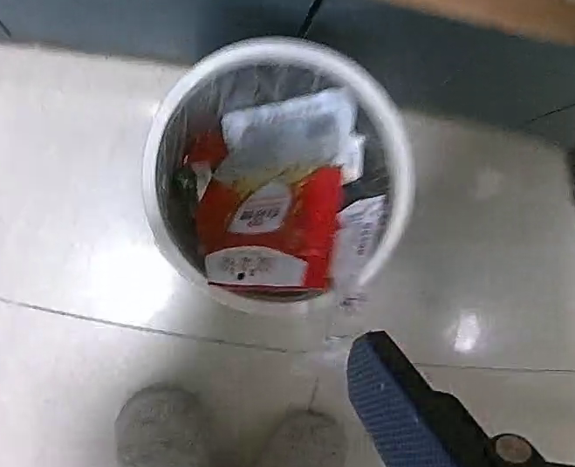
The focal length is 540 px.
Quick sanity check: the white round trash bin at (399, 199) more than 10 inches out from the camera? (yes/no)
Answer: Yes.
distance camera the point at (87, 150)
Give it in inches. Round it.
Answer: Approximately 27 inches.
Estimate depth: the point at (267, 10). Give it in inches. Round it.
Answer: Approximately 18 inches.
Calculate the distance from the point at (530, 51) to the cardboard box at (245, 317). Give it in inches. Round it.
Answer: I'd need a view that shows the cardboard box, and this one doesn't.
